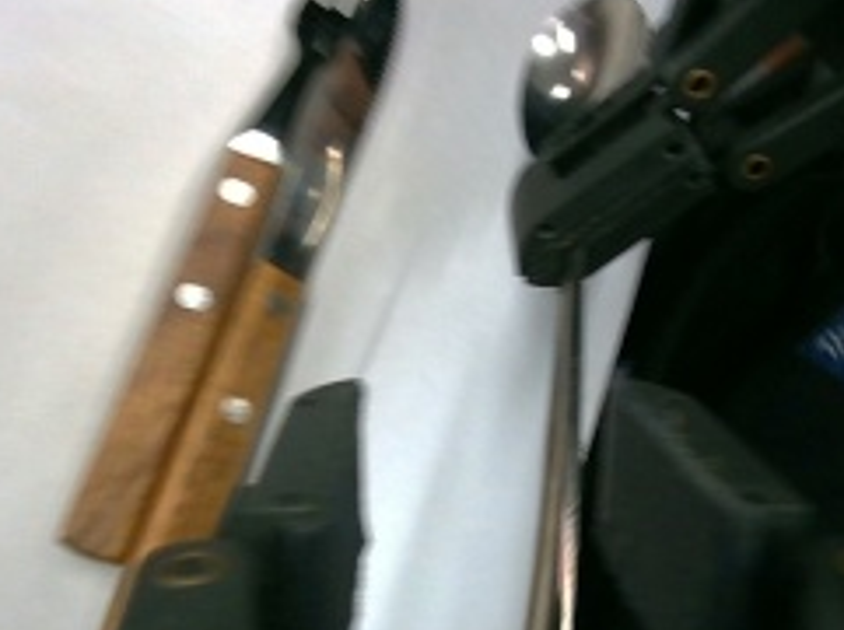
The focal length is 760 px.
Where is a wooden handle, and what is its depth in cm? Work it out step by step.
Pixel: (99, 526)
Edges: (89, 554), (258, 158)
Apparent span = √((258 - 89)² + (554 - 158)²) = 431 px
Physical span ≈ 9.7 cm
Depth = focal length · physical span / apparent span = 760 · 9.7 / 431 = 17.1 cm
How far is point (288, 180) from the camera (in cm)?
18.9
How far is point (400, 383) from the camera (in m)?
0.194
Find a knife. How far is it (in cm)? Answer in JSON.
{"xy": [337, 19], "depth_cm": 21.1}
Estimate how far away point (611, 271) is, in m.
0.213
